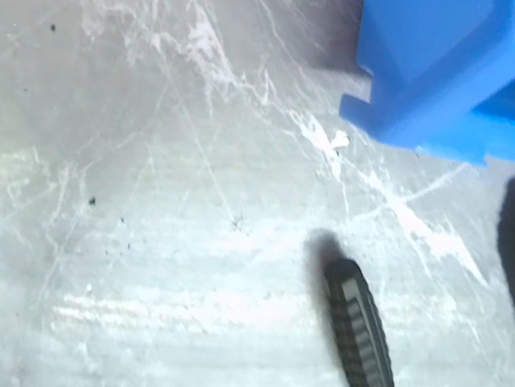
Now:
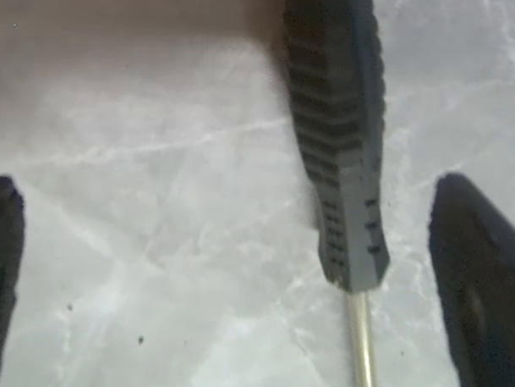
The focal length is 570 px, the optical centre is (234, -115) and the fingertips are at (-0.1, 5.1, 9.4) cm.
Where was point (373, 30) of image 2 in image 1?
[372, 301]
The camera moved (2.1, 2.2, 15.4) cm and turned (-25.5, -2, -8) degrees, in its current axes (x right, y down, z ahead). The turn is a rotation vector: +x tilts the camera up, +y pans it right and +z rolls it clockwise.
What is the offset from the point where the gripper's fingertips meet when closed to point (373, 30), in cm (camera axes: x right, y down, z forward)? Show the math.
Same point in image 1: (372, 301)
Lens distortion: small, but non-square pixels can throw off triangulation
Depth by eye: about 11.1 cm
Right of the camera: about 2.7 cm
Down from the camera: about 2.6 cm
Offset = (right, down, depth) - fingertips = (2.7, 2.6, 11.1) - (-0.1, 5.1, 9.4) = (2.8, -2.5, 1.7) cm
Between the fingers? no
